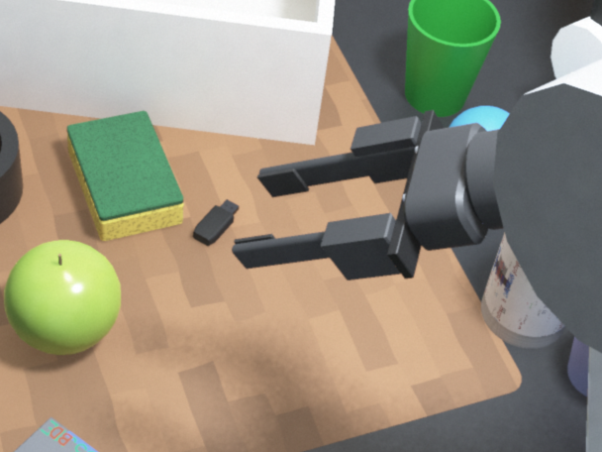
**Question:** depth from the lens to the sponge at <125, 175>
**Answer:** 37.6 inches.

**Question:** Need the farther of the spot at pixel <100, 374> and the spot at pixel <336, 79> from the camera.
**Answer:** The spot at pixel <336, 79>.

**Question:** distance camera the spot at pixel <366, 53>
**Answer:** 44.1 inches.

